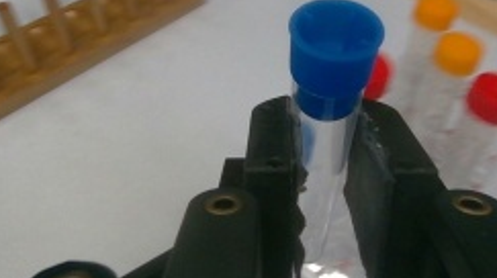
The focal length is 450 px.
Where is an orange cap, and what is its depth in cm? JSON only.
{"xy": [436, 11], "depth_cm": 21.9}
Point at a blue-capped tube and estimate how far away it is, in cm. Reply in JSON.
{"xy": [336, 29], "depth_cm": 6.8}
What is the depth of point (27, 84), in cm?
31.7
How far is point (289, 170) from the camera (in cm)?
7.5
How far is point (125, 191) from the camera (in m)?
0.279
